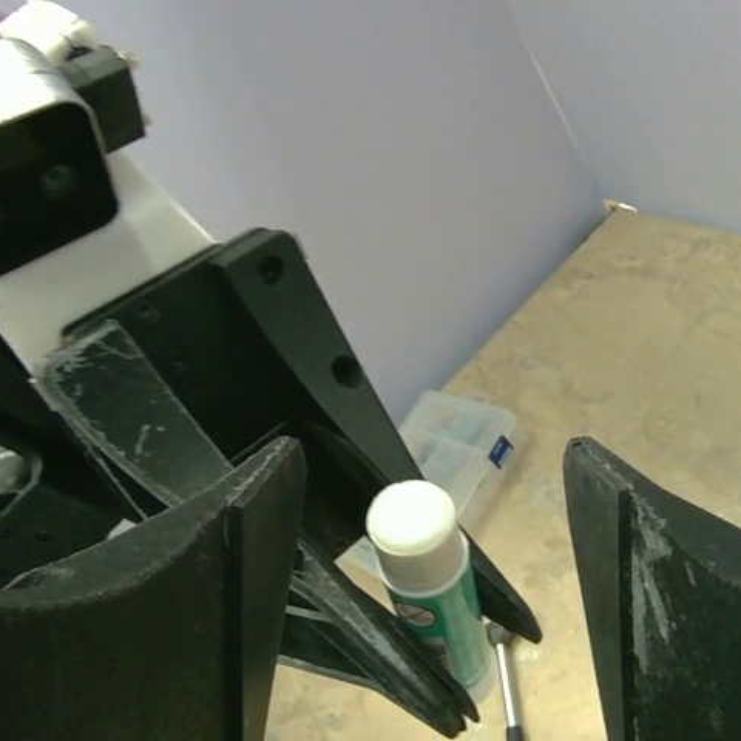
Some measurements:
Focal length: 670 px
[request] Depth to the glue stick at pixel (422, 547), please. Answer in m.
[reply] about 0.135 m
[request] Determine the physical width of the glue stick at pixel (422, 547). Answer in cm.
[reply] about 1.8 cm
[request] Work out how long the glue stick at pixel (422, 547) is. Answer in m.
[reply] about 0.046 m
